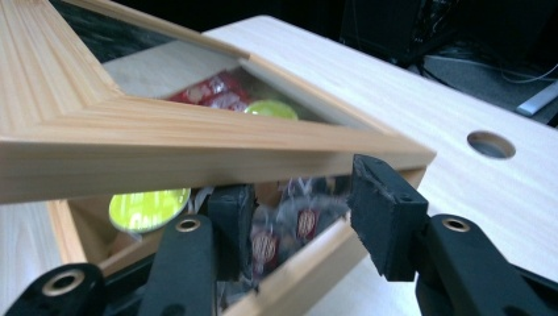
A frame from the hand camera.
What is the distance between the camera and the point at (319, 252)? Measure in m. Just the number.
0.166
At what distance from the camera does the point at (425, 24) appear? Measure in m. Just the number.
1.668
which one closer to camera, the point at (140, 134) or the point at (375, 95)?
point at (140, 134)
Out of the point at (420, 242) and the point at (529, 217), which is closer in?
point at (420, 242)
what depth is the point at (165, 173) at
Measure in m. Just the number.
0.066
